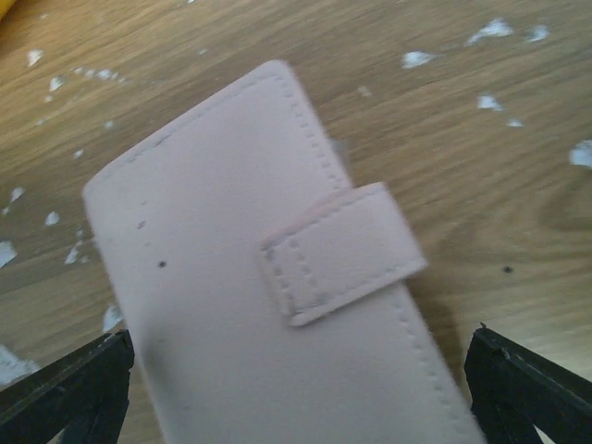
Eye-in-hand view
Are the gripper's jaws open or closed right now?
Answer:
The gripper is open, with its two dark fingers spread wide apart.
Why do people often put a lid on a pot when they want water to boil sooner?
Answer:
A lid traps heat and steam, so the water warms up faster.
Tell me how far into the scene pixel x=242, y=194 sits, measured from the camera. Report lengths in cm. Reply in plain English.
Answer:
Pixel x=242, y=194 has a depth from the camera of 9.0 centimetres.
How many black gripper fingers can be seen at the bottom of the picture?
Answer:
Two black gripper fingers are visible, one on each side.
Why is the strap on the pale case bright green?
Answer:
The strap isn't green; it's a pale pinkish colour like the rest of the case.
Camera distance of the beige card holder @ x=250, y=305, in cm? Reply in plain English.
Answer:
The photo places the beige card holder @ x=250, y=305 at a depth of 8.6 centimetres.
